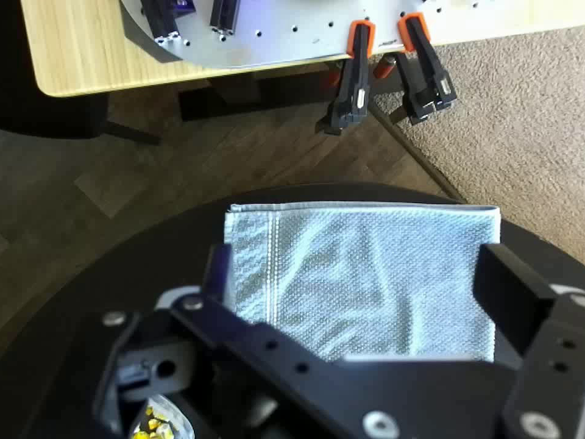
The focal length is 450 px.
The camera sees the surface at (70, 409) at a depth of 7.9 cm.
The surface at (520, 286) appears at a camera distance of 13.4 cm.
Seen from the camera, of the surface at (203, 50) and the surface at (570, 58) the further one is the surface at (570, 58).
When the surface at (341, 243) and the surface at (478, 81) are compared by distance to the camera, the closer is the surface at (341, 243).
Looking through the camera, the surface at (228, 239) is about 54.0 cm away.
